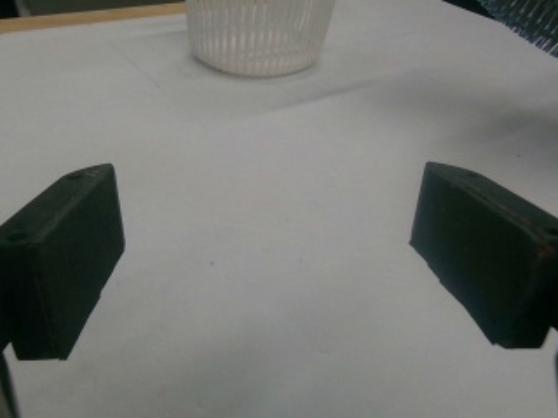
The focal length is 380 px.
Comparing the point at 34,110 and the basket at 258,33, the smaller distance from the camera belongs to the point at 34,110.
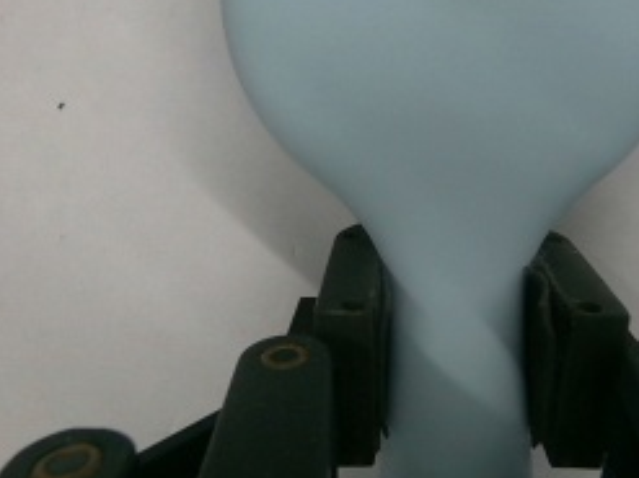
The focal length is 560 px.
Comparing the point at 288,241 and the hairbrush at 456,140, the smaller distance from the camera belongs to the hairbrush at 456,140.
